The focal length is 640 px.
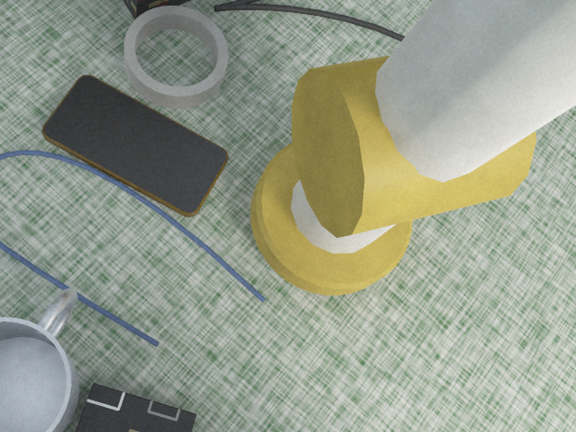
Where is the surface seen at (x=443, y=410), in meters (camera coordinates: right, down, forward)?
(0.135, 0.168, 0.557)

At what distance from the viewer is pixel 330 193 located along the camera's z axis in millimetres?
409

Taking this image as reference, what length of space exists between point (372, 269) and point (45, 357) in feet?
0.898

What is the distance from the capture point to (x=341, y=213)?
1.309ft

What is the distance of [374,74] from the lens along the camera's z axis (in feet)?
1.238

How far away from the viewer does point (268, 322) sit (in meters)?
0.544

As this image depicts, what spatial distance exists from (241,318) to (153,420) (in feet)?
0.367

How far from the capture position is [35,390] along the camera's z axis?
1.572 ft

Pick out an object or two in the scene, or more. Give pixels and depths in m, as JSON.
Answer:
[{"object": "mug", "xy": [3, 386], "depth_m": 0.474}]

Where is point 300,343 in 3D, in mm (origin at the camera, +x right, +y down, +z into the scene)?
(11, 109, 545)

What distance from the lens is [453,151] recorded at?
1.112 ft

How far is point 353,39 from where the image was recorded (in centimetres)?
65.7

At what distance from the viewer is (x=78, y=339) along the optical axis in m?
0.502
